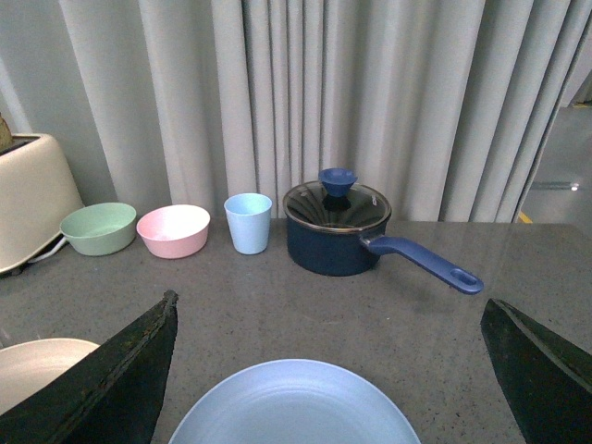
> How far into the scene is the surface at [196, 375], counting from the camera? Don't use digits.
Forty-one centimetres
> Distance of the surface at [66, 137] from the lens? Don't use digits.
Sixty-five centimetres
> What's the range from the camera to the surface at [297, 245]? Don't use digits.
Fifty-eight centimetres
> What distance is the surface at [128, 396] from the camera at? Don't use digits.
Eight centimetres
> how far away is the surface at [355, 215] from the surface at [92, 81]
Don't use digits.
Forty-six centimetres
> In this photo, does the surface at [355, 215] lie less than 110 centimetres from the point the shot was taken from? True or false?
True
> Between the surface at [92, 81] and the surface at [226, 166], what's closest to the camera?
The surface at [92, 81]
